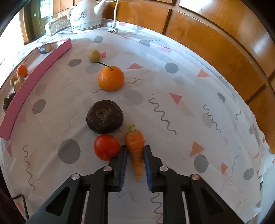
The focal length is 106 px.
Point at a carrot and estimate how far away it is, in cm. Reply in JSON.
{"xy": [136, 146], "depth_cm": 11.2}
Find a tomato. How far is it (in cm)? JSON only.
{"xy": [106, 149], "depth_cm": 10.2}
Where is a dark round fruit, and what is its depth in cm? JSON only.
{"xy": [104, 117], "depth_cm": 11.6}
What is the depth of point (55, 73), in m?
0.157
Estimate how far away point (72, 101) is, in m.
0.138
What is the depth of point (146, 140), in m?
0.135
